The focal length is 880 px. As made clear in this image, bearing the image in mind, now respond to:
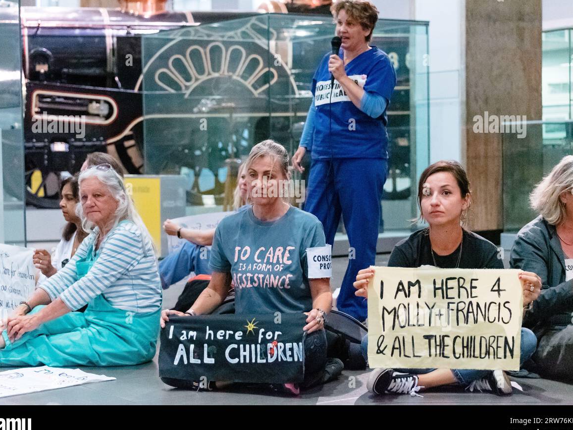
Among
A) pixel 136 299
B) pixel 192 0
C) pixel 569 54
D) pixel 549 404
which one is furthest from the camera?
pixel 192 0

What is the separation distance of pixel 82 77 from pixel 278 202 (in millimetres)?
7067

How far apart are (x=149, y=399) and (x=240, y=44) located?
5.31 m

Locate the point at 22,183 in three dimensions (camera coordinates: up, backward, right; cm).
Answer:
(24, -662, -198)

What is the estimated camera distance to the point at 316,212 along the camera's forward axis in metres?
5.09

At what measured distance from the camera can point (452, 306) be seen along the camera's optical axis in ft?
11.8

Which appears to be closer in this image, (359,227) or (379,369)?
(379,369)

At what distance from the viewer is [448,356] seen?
3590 millimetres

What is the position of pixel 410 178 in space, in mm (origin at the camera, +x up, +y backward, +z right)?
(389, -9449, 1323)

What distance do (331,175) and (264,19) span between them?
3.00 m

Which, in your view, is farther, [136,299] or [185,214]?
[185,214]

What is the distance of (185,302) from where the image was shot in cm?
482

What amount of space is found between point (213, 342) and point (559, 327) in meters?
1.56

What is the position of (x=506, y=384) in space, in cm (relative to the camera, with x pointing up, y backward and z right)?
(-71, -373, 93)

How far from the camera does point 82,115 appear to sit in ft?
34.5

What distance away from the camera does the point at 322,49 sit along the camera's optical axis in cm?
836

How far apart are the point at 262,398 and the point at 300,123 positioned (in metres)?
4.51

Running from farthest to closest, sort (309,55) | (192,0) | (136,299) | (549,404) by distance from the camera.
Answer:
(192,0), (309,55), (136,299), (549,404)

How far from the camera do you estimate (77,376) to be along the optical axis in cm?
417

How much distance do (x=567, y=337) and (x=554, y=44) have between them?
8.54 meters

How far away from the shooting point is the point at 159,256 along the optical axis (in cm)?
913

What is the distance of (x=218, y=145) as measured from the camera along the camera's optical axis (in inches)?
360

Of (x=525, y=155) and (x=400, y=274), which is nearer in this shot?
(x=400, y=274)
